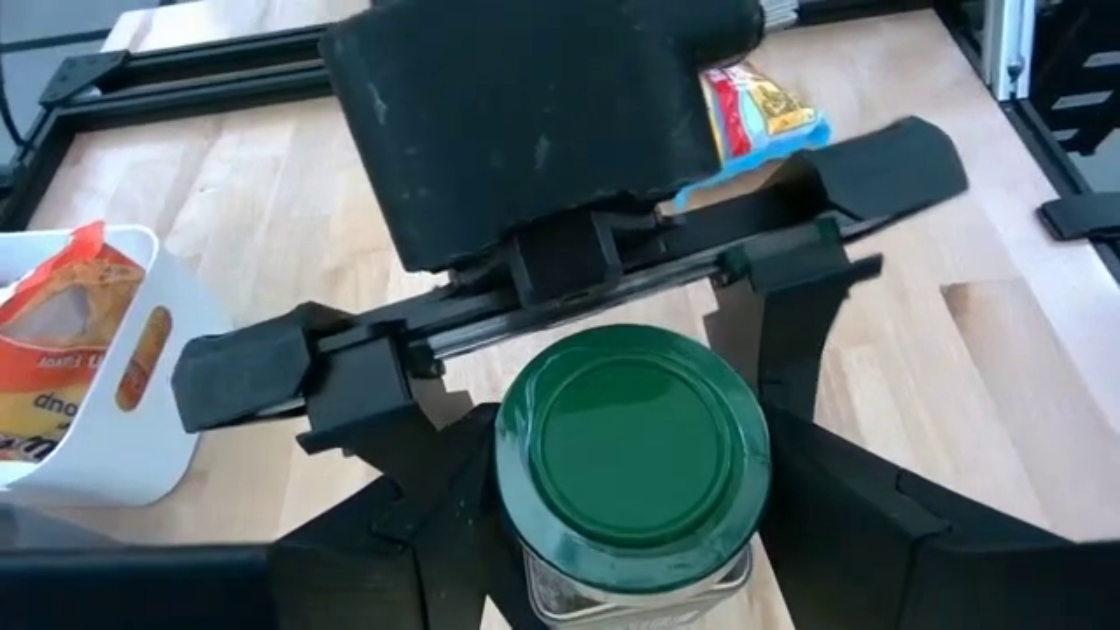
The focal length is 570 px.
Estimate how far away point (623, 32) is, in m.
0.074
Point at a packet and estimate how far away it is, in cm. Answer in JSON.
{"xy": [63, 307], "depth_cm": 24.7}
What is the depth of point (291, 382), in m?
0.115
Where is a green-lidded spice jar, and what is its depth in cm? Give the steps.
Position in the image: (632, 452)
Endpoints: (500, 478), (769, 470)
Apparent size = sqrt((769 - 500)^2 + (478 - 470)^2) = 269 px
Real size: about 4.1 cm
Depth = focal length * real size / apparent size = 570 * 4.1 / 269 = 8.7 cm
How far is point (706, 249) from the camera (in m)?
0.128
